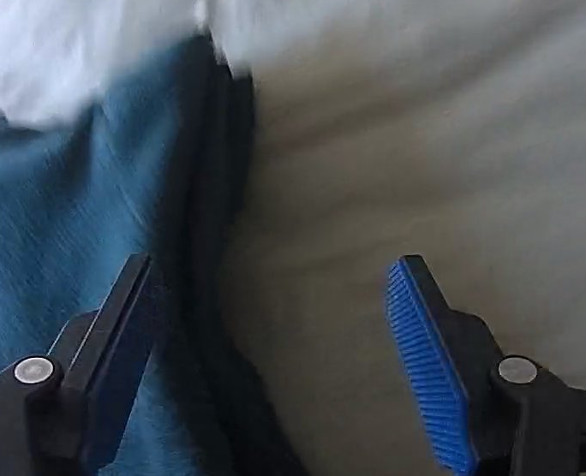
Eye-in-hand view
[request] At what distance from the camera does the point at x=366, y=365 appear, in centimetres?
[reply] 19.5
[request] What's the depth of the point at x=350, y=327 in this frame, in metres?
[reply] 0.203
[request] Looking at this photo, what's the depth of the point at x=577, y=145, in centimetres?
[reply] 18.6
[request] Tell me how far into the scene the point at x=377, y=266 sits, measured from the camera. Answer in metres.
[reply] 0.209
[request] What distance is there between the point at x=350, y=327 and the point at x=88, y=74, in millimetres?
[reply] 290
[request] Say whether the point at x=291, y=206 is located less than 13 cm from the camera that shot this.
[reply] no
